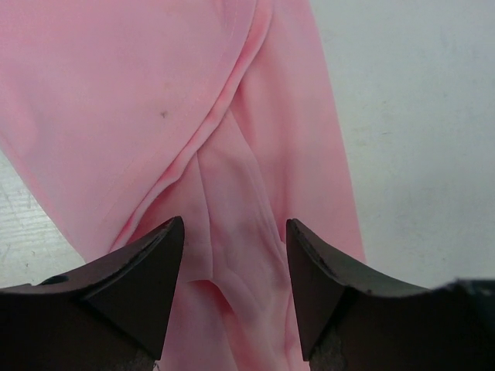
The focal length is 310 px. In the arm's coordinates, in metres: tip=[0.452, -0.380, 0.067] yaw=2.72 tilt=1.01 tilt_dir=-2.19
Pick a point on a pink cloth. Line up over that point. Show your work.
Pink cloth: at (148, 111)
Where the gripper would land: (226, 223)
Error right in the image ≈ -0.044 m
Error up in the image ≈ 0.061 m
Image right, in the arm's axes = (cos(yaw), sin(yaw)) = (cos(2.72), sin(2.72)) = (-0.912, 0.409)
Image up, in the arm's axes = (-sin(yaw), cos(yaw)) = (-0.409, -0.912)
Move = error right * image right + error up * image up = -0.044 * (-0.912, 0.409) + 0.061 * (-0.409, -0.912) = (0.015, -0.074) m
New position = tip + move = (0.452, -0.380) + (0.015, -0.074) = (0.467, -0.454) m
Length of the move = sqrt(0.015^2 + (-0.074)^2) = 0.076 m
Lined up already (within 0.02 m)? 0.076 >= 0.02, so no
